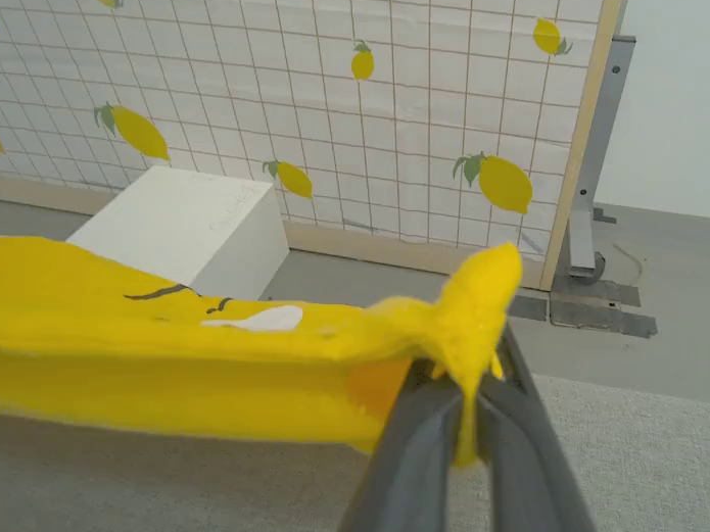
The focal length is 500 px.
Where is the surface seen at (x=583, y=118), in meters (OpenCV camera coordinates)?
(0.294, -0.191, 0.612)

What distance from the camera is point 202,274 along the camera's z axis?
0.723 m

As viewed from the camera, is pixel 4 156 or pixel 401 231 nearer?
pixel 401 231

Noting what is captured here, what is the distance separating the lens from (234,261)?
0.791m

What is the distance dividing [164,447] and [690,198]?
882mm

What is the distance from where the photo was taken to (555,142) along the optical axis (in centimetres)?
64.5

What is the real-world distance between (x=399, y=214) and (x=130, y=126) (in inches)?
17.96

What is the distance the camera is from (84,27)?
0.780 m

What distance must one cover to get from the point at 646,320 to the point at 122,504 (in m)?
0.769

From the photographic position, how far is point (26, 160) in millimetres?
1032

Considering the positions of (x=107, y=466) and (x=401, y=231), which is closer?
(x=107, y=466)

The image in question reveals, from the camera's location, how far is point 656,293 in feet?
2.647

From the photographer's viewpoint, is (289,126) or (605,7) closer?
(605,7)

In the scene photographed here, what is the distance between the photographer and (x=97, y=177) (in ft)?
3.268

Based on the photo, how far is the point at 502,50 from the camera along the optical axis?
594 mm

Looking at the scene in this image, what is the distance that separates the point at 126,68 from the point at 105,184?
0.266 m

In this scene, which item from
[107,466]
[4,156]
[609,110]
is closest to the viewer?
[107,466]

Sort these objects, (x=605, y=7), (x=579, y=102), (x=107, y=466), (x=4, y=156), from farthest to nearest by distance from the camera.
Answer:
(x=4, y=156) → (x=579, y=102) → (x=605, y=7) → (x=107, y=466)

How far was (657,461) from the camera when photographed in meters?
0.242

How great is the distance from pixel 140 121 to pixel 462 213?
53.1cm

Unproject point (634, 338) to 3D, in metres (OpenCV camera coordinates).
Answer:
(0.447, 0.118, 0.745)

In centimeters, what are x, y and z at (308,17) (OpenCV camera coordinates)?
(-5.7, -31.2, 65.6)

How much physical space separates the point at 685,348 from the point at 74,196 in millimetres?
1128
